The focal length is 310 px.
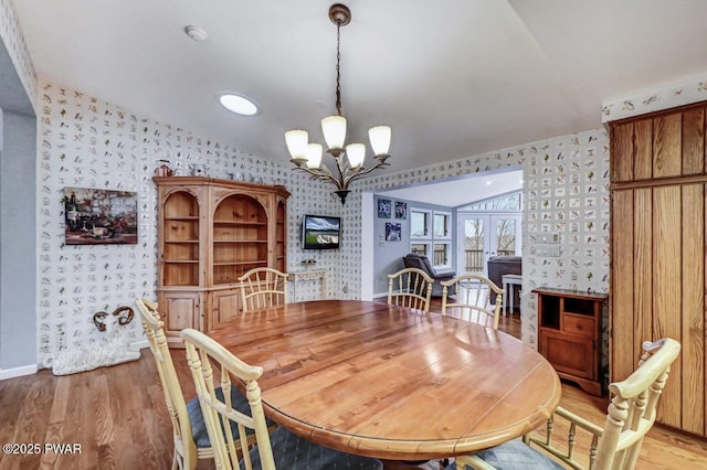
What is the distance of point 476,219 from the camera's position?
29.4 feet

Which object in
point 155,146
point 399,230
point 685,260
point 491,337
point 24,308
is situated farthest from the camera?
point 399,230

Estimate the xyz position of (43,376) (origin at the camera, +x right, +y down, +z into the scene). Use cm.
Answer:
(-295, 135, 292)

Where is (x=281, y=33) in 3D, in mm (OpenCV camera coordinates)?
(-528, -1471, 2238)

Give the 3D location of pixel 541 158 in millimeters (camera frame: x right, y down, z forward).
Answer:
(1979, -807, 3223)

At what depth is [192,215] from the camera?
4.04 m

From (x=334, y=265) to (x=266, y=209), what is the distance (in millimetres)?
1805

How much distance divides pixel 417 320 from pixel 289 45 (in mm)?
2223

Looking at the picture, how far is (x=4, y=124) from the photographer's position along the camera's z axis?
2.88 metres

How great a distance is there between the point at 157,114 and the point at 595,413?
514cm

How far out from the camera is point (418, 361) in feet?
4.34

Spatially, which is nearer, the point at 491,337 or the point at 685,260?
the point at 491,337

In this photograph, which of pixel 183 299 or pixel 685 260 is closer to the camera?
pixel 685 260

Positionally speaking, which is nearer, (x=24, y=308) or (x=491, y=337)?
(x=491, y=337)

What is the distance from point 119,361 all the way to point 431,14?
4230mm

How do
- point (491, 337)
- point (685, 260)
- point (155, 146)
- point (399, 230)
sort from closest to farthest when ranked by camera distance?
point (491, 337) < point (685, 260) < point (155, 146) < point (399, 230)

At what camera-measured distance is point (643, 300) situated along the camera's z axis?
2.13m

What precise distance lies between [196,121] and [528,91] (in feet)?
11.6

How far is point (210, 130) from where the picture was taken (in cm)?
390

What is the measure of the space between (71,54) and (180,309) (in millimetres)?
2711

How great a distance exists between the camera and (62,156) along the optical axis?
3.19m

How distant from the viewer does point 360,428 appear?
0.86 metres

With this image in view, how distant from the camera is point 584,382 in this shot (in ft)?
8.70
